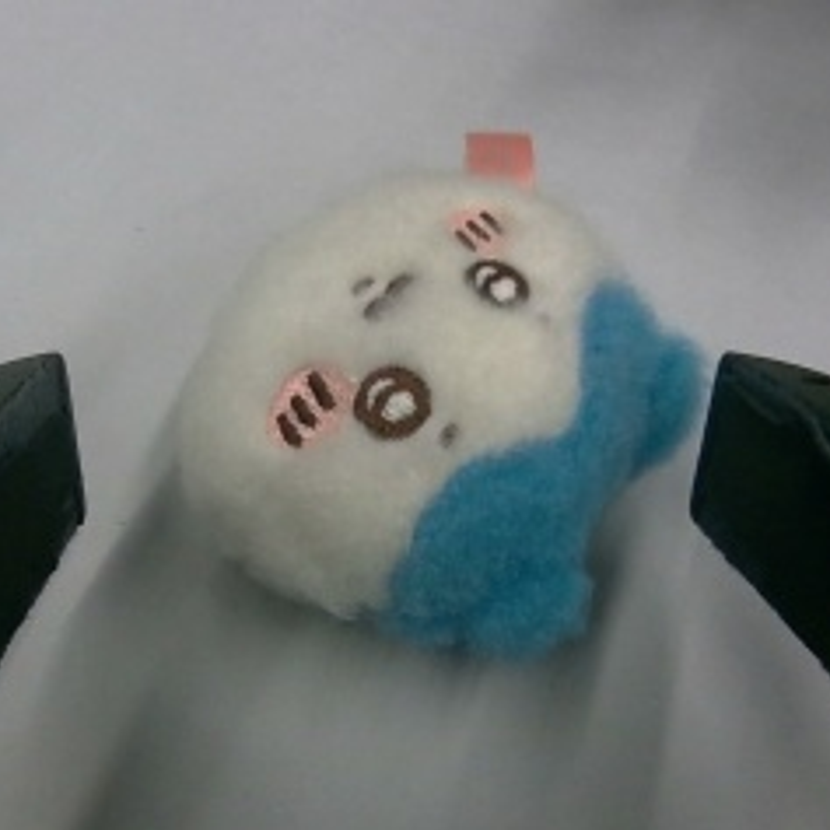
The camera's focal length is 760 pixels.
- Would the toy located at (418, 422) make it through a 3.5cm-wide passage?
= no
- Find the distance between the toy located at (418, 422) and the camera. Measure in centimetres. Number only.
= 8.1
